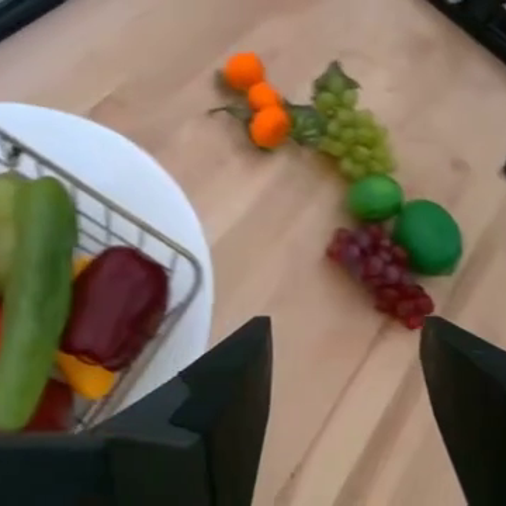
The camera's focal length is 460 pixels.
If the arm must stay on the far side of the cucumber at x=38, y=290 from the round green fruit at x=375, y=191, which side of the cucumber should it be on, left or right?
left
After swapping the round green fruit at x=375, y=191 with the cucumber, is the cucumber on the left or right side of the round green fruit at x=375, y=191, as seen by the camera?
right
